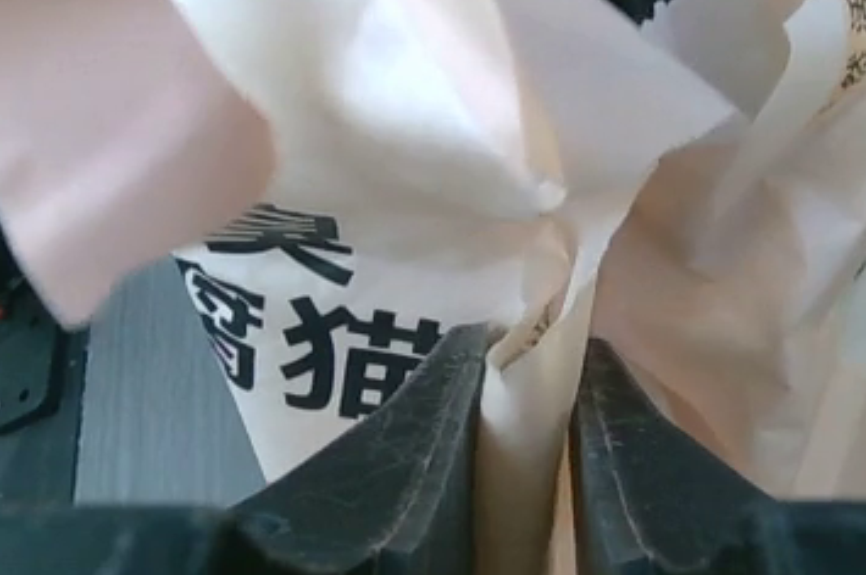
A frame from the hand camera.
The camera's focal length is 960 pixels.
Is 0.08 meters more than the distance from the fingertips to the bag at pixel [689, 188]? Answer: Yes.
